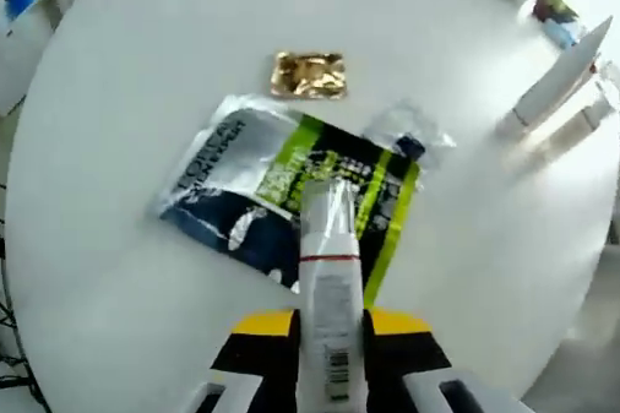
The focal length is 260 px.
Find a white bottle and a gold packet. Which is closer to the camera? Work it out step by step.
White bottle: at (328, 287), depth ≈ 10.7 cm
Gold packet: at (309, 74), depth ≈ 20.7 cm
Comparison: 10.7 < 20.7
Closer to the camera: white bottle
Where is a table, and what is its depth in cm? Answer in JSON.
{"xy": [124, 118], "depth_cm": 17.3}
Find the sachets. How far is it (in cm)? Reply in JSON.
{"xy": [293, 188], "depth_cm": 16.5}
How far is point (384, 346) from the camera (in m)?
0.07
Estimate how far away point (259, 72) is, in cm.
20.2
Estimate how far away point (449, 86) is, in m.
0.23
